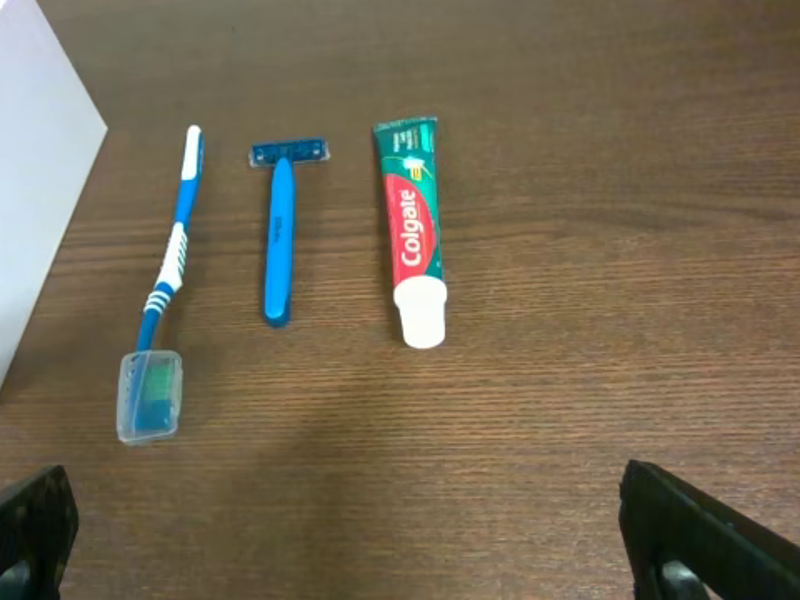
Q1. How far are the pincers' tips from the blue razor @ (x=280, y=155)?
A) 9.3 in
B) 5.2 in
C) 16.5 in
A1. A)

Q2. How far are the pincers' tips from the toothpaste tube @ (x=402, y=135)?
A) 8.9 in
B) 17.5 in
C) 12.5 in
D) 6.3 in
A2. A)

